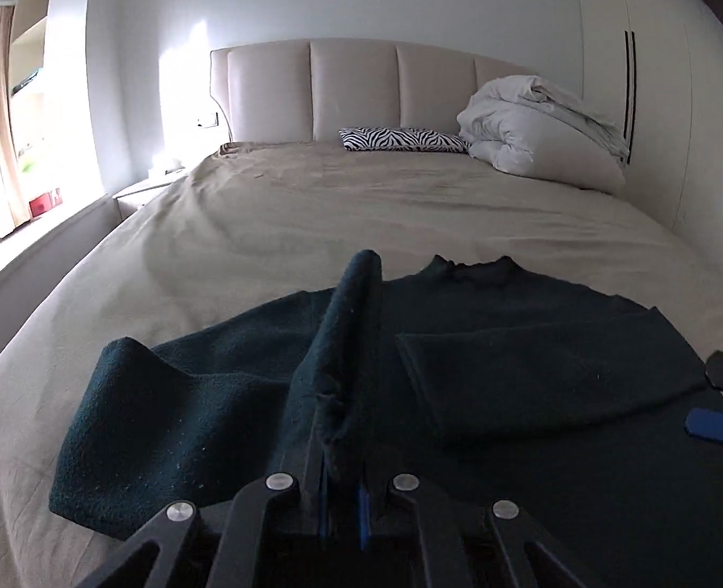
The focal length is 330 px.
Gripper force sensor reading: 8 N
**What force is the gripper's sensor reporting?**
8 N

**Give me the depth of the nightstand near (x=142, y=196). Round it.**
Around 54 inches

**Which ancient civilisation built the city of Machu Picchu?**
Machu Picchu was built by the Inca.

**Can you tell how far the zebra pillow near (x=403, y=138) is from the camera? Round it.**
Around 54 inches

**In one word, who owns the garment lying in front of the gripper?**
The photo doesn't show who owns it, so I can't tell.

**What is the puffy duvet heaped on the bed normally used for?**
It is used to keep a person warm while they sleep.

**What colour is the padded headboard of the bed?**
Pale beige

